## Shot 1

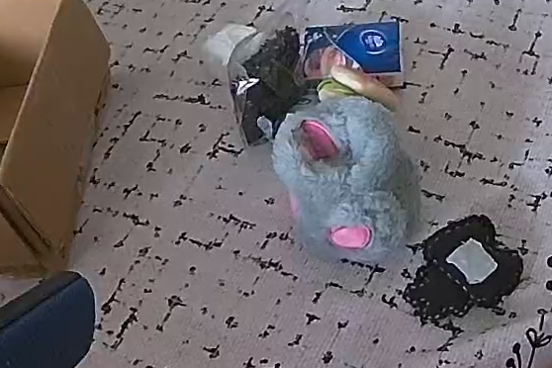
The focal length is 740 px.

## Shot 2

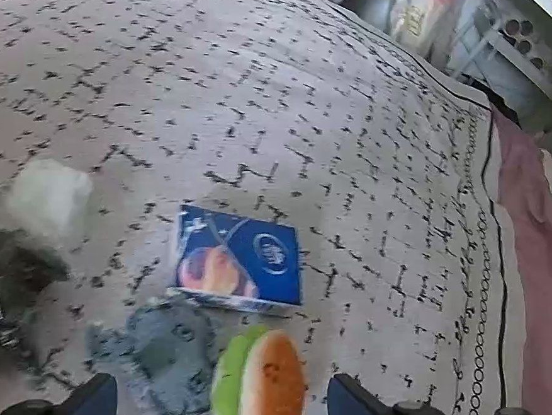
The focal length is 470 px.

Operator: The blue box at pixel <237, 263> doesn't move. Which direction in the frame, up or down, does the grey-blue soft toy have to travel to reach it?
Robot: up
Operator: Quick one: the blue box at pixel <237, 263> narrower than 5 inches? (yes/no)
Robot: Yes
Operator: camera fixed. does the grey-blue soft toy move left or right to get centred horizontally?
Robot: right
